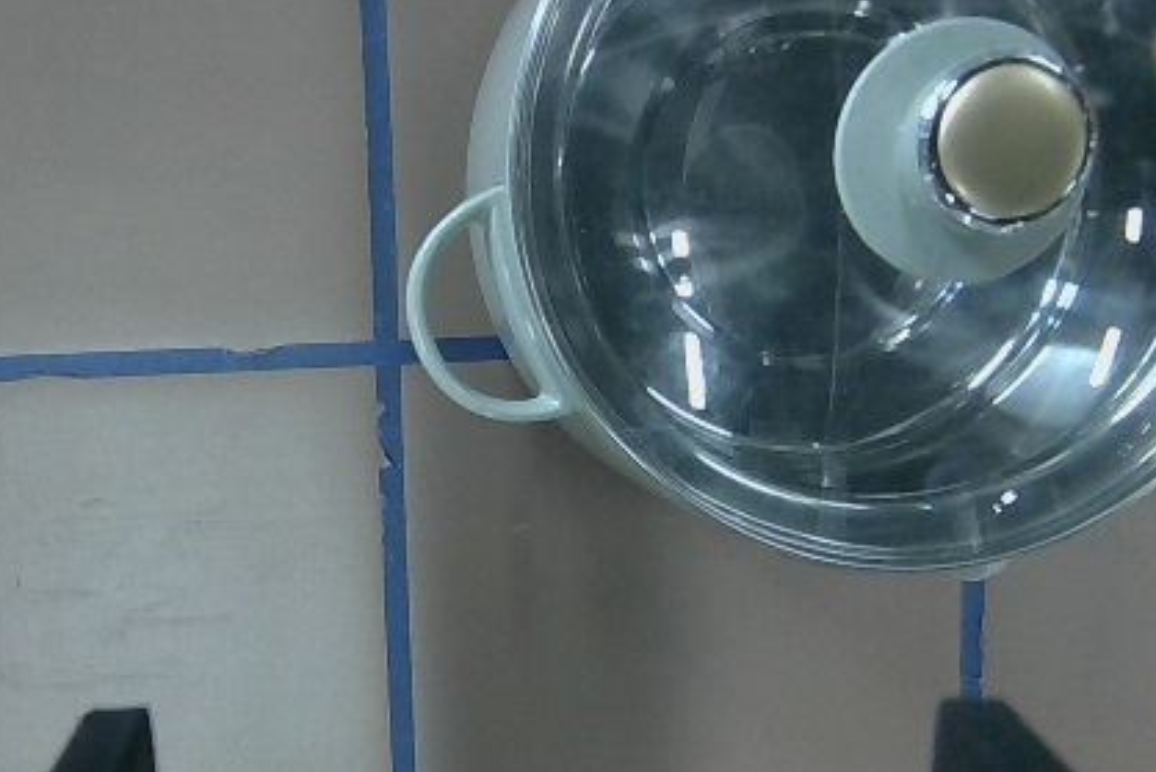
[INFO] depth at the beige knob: 322 mm
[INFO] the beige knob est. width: 37 mm
